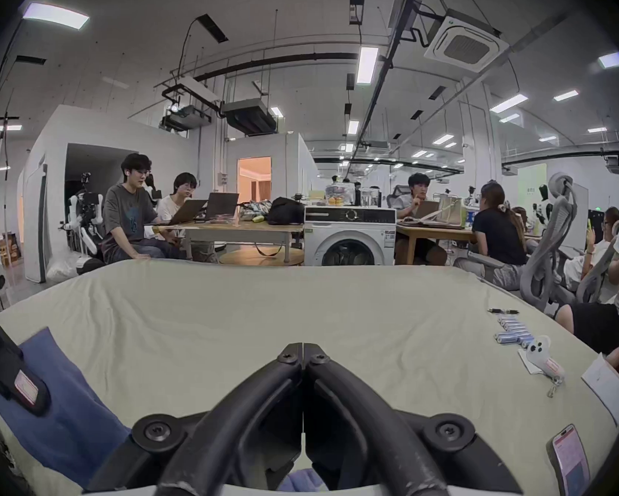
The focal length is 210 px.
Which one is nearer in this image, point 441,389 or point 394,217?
point 441,389

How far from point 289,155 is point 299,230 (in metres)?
5.57

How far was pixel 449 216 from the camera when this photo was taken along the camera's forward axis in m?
1.22

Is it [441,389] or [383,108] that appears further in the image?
[383,108]

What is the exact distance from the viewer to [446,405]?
217mm

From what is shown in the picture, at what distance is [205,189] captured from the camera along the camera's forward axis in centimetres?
559.7

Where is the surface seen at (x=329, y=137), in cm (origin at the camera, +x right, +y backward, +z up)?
(80.3, -749.1, 429.5)

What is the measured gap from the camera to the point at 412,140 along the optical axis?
7137 millimetres

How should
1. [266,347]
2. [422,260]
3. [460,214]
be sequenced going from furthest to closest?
[422,260] → [460,214] → [266,347]

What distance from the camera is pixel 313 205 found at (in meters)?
1.31

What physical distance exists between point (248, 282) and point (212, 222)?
27.02 inches

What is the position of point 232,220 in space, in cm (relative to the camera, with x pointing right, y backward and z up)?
(-51.7, -134.3, 18.3)

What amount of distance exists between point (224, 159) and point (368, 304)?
6.76 meters

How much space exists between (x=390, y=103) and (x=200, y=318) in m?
8.88

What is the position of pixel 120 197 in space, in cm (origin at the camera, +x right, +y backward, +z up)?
(-138.6, -110.5, 38.4)

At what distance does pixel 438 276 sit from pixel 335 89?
7.46m

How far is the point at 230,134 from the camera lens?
5.95m

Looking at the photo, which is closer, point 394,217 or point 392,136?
point 394,217

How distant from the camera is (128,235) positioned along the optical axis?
1.20 m

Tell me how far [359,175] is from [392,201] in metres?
5.97

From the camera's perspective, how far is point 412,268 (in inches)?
38.00

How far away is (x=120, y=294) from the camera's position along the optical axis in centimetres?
53.2

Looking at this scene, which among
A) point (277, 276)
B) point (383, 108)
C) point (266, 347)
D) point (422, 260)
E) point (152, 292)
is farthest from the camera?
point (383, 108)
